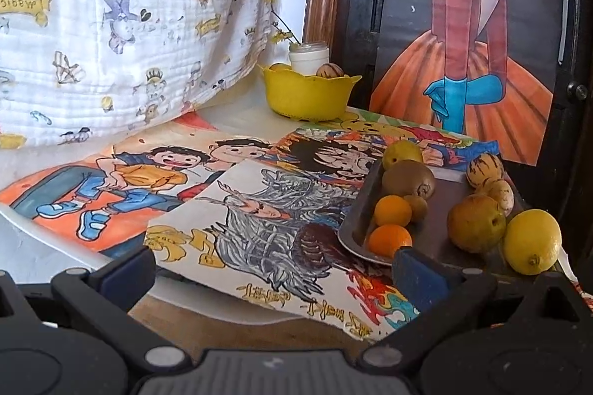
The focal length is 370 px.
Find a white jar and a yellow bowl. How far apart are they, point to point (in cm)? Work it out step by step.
White jar: at (308, 56), depth ≈ 69.9 cm
Yellow bowl: at (297, 97), depth ≈ 70.2 cm
Gap in the image plane ≈ 8.4 cm
Depth gap = 70.2 − 69.9 = 0.3 cm
Straight-line distance = √(gap in the image plane² + depth gap²) = √(8.4² + 0.3²) = 8.4 cm
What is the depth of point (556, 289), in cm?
7.3
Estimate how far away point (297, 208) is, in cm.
34.4
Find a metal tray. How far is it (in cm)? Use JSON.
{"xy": [430, 239], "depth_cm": 30.6}
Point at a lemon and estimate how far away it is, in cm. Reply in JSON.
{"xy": [533, 239], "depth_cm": 23.4}
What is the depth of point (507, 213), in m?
0.332
